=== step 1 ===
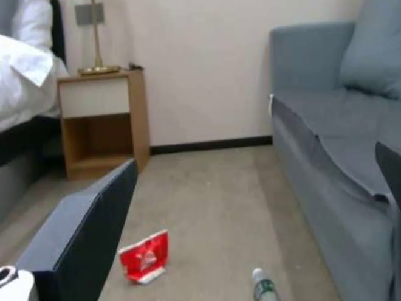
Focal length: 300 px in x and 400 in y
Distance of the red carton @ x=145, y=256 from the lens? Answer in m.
0.94 m

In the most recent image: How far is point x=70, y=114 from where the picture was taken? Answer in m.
1.69 m

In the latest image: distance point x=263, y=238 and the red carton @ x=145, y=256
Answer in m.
0.40 m

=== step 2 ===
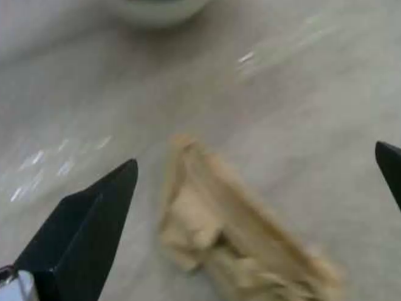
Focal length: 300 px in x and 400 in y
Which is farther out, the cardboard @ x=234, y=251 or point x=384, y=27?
point x=384, y=27

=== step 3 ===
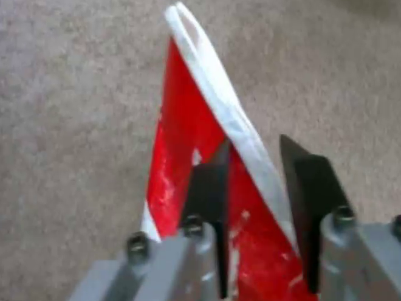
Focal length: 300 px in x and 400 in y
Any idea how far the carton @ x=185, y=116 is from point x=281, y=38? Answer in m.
0.15 m

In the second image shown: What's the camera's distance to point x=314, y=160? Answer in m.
0.28 m

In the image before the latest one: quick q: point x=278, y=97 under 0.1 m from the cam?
no

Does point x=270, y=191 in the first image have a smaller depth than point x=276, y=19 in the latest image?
no

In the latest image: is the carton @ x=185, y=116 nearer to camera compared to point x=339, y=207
no

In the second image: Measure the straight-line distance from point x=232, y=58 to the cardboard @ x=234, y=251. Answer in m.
0.19 m

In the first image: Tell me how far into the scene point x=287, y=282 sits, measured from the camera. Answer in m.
0.83 m

